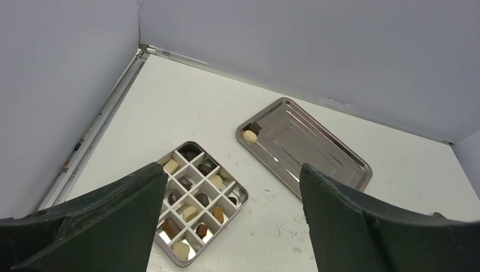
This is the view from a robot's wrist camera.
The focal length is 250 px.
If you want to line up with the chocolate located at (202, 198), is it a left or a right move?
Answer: Left.
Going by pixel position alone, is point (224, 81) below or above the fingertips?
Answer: Above.
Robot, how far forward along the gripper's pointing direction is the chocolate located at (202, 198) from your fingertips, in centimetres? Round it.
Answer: 13 cm.
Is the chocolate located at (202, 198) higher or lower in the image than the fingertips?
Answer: Lower.
